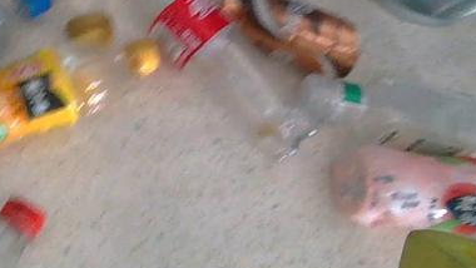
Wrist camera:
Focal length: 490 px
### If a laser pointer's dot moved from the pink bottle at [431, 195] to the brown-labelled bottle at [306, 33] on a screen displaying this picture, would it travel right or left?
left

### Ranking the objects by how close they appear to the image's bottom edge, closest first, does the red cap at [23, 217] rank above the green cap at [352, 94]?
yes

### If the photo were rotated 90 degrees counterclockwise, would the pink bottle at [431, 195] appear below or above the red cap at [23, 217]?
above

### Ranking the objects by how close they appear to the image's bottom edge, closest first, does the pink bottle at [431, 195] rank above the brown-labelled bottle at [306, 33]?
yes

